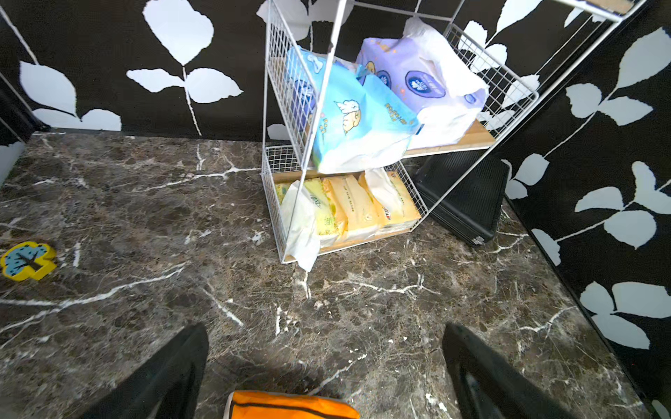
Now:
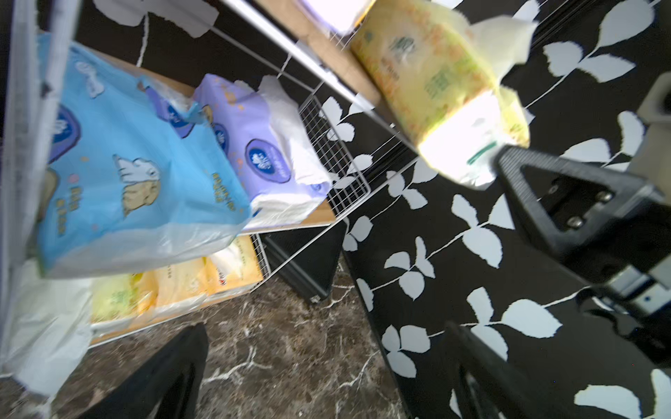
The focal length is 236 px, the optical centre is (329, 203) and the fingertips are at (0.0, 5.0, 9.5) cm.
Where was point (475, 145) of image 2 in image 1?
out of view
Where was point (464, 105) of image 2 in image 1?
out of view
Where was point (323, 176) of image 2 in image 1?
[477, 85]
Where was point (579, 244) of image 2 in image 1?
out of view
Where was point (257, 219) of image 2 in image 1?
[420, 137]
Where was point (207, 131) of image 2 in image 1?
[375, 78]
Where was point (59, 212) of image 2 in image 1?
[321, 132]
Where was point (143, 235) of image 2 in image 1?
[358, 141]
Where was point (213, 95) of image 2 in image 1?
[372, 51]
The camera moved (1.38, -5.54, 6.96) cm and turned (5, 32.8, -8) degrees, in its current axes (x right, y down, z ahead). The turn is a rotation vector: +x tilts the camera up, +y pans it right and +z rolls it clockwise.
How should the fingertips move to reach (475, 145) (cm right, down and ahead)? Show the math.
In image 1: out of view, so can't triangulate
Depth ≈ 14.9 cm
Right of the camera ≈ 9.2 cm
Down from the camera ≈ -3.4 cm
From the fingertips = (right, down, depth) − fingertips = (9.2, -3.4, 14.9) − (0.0, 5.0, 9.5) = (9.2, -8.4, 5.4) cm
Is that point where the fingertips would close? no
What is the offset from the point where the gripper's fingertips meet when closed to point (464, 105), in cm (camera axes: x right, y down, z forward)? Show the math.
In image 1: out of view, so can't triangulate
Depth ≈ 12.6 cm
Right of the camera ≈ 7.3 cm
Down from the camera ≈ -4.9 cm
From the fingertips = (right, down, depth) − fingertips = (7.3, -4.9, 12.6) − (0.0, 5.0, 9.5) = (7.3, -9.9, 3.1) cm
Is that point where the fingertips would close? no
